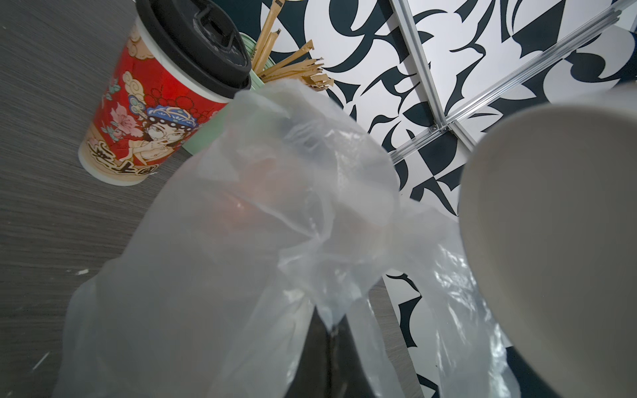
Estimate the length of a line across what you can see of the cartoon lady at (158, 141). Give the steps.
Physical size ≈ 3.5 cm
Edges: (142, 124), (170, 154)
Size in the image = √((170 − 142)² + (154 − 124)²) = 41 px
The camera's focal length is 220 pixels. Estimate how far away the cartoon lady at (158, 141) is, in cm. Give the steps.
Depth = focal length × physical size ÷ size in the image = 220 × 3.5 ÷ 41 = 18.8 cm
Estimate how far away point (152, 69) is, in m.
0.16
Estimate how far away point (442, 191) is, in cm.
77.9
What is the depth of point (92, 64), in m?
0.27
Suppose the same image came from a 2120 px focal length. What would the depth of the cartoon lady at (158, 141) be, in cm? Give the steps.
Depth = focal length × physical size ÷ size in the image = 2120 × 3.5 ÷ 41 = 181.0 cm
